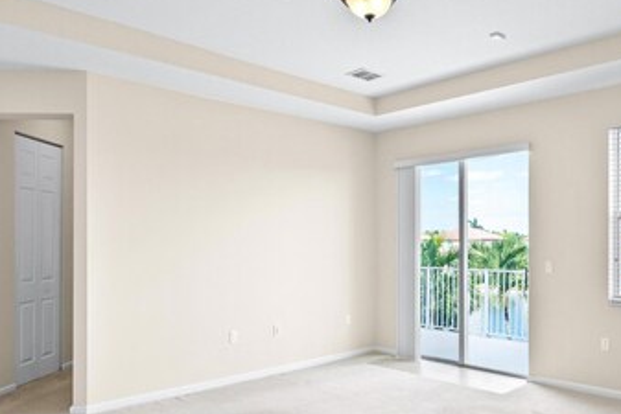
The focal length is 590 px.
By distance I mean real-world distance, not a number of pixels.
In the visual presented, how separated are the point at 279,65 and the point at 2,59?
1.93 metres

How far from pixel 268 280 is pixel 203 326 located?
79 centimetres

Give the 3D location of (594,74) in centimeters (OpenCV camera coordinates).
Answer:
(218, -102, 432)

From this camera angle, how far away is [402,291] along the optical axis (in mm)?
6493

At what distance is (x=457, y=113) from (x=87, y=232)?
3.44 m

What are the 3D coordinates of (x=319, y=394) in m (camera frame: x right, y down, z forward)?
(0.09, 1.60, 4.98)

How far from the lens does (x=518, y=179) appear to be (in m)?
5.94

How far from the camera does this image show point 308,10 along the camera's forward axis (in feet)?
12.7

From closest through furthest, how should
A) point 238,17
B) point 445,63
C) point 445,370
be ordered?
point 238,17 → point 445,63 → point 445,370

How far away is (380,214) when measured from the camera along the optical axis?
6813 mm

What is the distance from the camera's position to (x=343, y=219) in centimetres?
657

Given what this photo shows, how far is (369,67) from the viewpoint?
5.02 m

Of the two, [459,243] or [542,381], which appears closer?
[542,381]

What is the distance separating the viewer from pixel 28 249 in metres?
5.98

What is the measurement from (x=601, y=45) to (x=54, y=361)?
228 inches

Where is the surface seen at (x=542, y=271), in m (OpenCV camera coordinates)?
(2.09, 0.58, 5.04)

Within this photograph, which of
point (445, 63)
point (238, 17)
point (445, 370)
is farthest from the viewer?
point (445, 370)

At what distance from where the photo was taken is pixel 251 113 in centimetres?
586

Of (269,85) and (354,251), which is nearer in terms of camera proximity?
(269,85)

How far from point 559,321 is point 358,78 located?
9.20 ft

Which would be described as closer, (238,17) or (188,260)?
(238,17)

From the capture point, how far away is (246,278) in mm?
5717

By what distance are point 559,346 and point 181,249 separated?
340 cm
